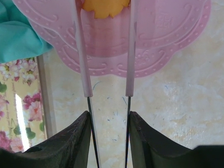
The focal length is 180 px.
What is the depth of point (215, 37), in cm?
26.1
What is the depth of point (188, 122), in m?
0.279
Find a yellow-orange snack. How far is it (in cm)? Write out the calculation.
Pixel: (106, 3)
Opposite edges: (82, 3), (129, 3)
Size in pixels = 129 - 82 = 47 px
True size ≈ 4.0 cm
Depth = focal length * true size / size in pixels = 180 * 4.0 / 47 = 15.3 cm
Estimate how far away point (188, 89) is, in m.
0.273
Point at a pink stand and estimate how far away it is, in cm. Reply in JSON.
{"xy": [172, 26], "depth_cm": 15.9}
